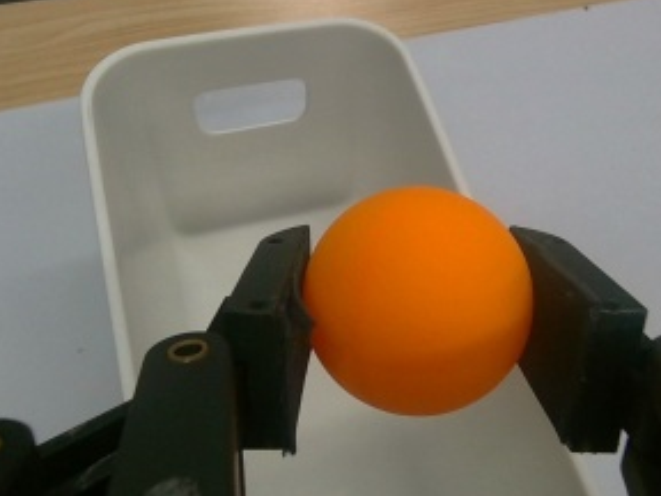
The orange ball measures 4.0 cm across.
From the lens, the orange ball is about 8.5 cm away.
